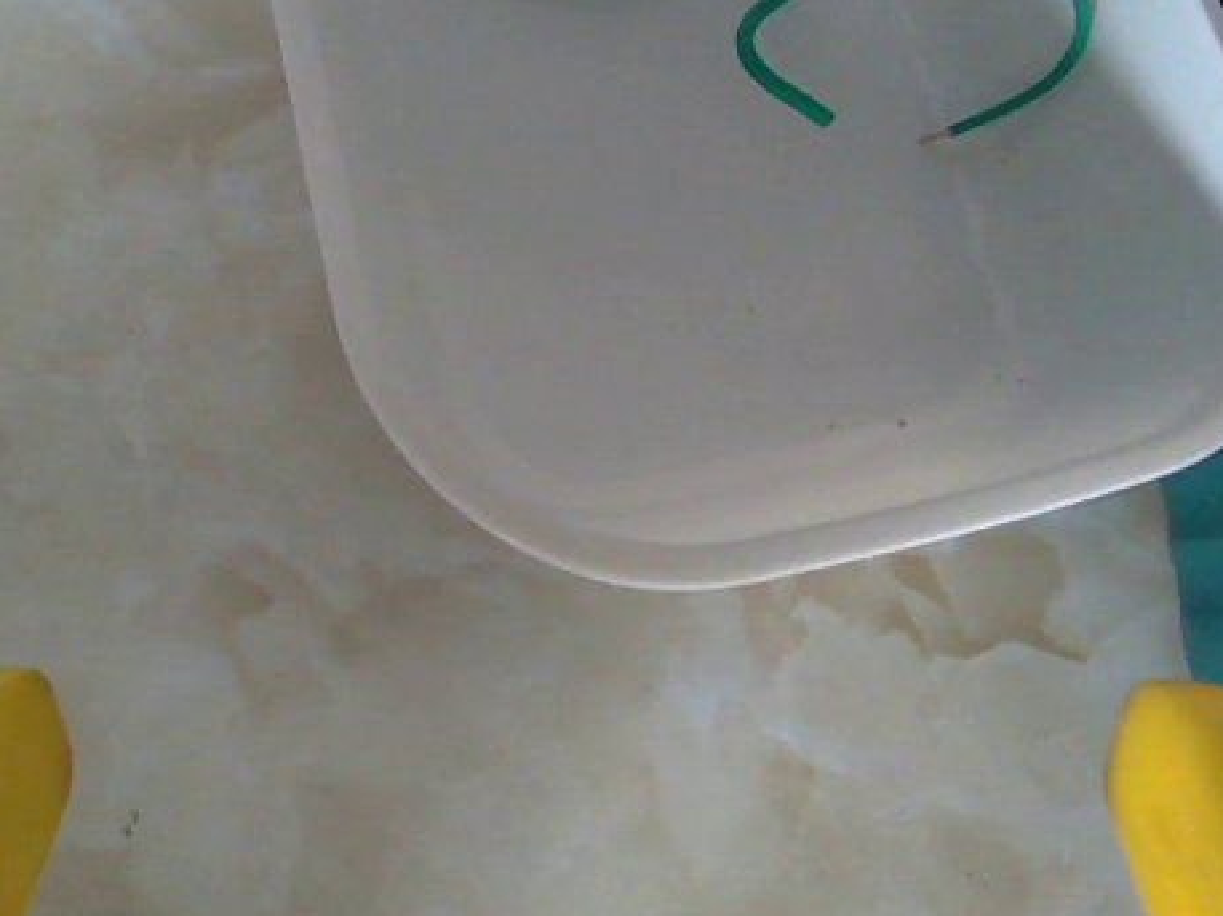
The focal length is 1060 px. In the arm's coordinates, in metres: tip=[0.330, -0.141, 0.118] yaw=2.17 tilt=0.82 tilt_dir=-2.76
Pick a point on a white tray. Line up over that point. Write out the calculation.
White tray: pixel (810, 447)
Spot straight below the gripper: (452, 724)
Gap right in the image ≈ 0.071 m
Gap up in the image ≈ 0.054 m
Image right, in the arm's axes = (cos(yaw), sin(yaw)) = (cos(2.17), sin(2.17)) = (-0.564, 0.826)
Image up, in the arm's axes = (-sin(yaw), cos(yaw)) = (-0.826, -0.564)
Move = gap right · image right + gap up · image up = 0.071 · (-0.564, 0.826) + 0.054 · (-0.826, -0.564) = (-0.085, 0.028) m
Goal = tip + move = (0.330, -0.141) + (-0.085, 0.028) = (0.245, -0.113) m
Length of the move = √((-0.085)² + 0.028²) = 0.089 m
Already lined up (within 0.02 m)? 0.089 ≥ 0.02, so no
